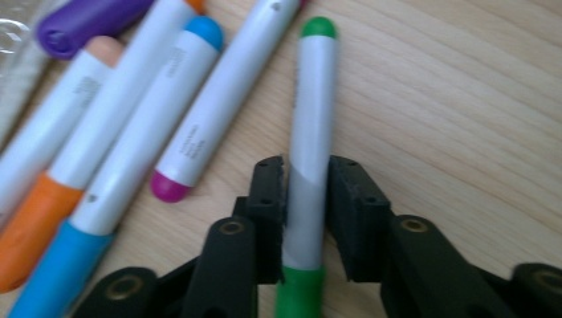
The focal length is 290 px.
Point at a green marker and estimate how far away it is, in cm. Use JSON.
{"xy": [298, 292], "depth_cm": 8.4}
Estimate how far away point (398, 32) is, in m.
0.114
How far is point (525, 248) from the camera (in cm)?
10.6
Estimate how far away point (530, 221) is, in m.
0.107
